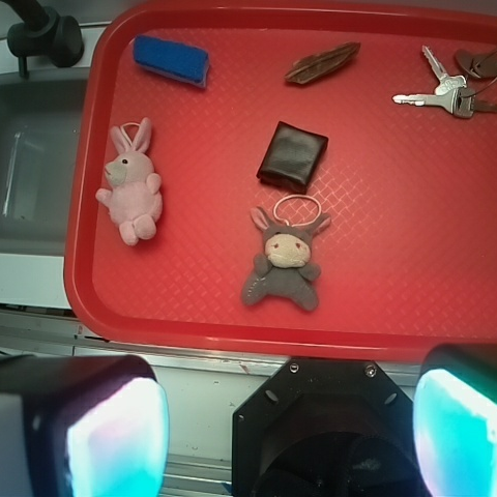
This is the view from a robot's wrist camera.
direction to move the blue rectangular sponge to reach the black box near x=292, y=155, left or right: right
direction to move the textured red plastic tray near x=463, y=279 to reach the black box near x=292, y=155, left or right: left
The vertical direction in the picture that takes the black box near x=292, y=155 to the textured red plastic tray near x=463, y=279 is down.
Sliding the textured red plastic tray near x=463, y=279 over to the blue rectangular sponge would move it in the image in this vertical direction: up.
